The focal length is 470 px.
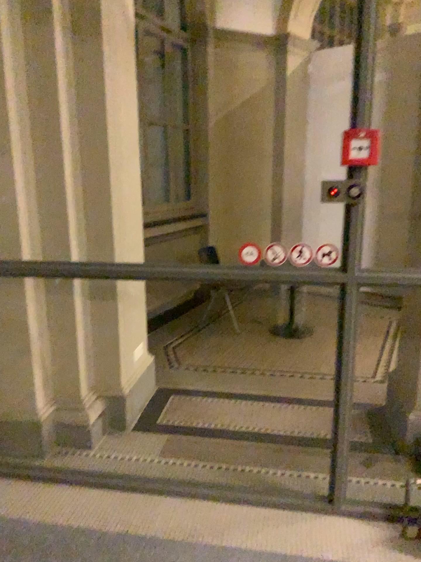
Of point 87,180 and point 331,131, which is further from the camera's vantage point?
point 87,180

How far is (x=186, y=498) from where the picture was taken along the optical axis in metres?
2.30

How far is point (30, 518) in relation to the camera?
85.8 inches

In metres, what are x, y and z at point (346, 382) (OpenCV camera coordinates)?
(0.62, 0.49, 2.12)

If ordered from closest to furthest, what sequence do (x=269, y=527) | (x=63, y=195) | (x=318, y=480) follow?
(x=269, y=527)
(x=318, y=480)
(x=63, y=195)

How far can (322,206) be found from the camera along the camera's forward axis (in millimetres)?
1945

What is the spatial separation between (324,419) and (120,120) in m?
2.19

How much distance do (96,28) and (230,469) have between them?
8.19ft

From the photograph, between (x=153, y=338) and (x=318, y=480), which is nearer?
(x=318, y=480)

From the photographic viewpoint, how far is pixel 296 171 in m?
1.94

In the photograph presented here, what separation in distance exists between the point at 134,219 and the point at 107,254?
27 cm

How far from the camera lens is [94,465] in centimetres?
252

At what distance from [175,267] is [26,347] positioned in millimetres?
1102

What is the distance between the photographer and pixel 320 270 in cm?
198

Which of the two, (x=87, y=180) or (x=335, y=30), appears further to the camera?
(x=87, y=180)

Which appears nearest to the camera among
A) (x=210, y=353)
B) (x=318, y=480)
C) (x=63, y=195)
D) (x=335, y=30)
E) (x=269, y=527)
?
(x=335, y=30)

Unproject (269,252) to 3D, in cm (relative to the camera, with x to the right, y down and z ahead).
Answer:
(26, -10, 200)

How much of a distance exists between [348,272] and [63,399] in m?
1.85

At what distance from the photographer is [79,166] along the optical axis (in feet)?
8.75

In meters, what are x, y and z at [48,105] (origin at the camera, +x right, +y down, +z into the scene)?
(-0.86, -0.90, 2.48)

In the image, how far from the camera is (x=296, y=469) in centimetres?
254

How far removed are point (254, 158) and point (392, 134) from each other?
0.55m

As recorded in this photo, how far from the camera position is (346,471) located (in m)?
2.49
